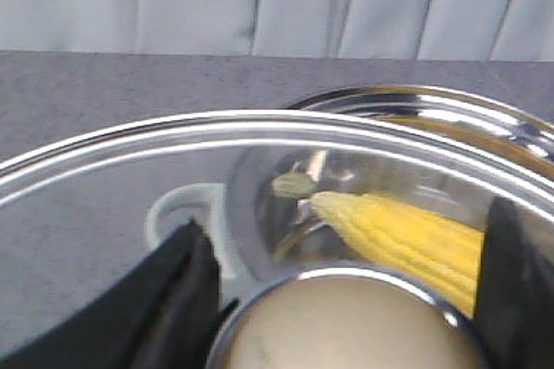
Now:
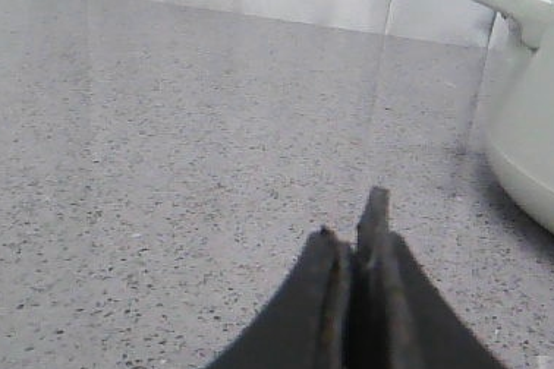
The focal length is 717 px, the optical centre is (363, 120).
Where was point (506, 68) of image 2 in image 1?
hidden
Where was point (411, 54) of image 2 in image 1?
[163, 92]
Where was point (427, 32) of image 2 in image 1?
[184, 45]
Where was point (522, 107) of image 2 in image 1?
hidden
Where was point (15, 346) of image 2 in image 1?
out of view
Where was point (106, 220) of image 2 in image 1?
out of view
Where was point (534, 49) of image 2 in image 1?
hidden
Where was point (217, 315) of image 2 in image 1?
out of view
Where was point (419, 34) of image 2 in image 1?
[176, 47]
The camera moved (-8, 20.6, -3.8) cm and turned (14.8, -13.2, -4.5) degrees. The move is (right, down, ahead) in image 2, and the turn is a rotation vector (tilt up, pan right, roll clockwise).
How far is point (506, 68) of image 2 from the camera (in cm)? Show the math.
Match in image 1: hidden, so can't triangulate
Depth ≈ 38.1 cm
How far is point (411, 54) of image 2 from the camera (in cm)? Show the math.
Match in image 1: (163, 92)
Lens distortion: small
With the camera's turn undone = (163, 92) rotated by (-14.8, 13.2, 4.5) degrees = (327, 269)
Parallax in y = 269 - 54 = 215 px
Pixels from centre = 269 - 120 = 149 px
Depth = (focal length * move down - pixels from centre * move ahead) / parallax = (717 * 20.6 - 149 * (-3.8)) / 215 = (14770.2 - (-566.2)) / 215 = 15336.4 / 215 = 71.3 cm
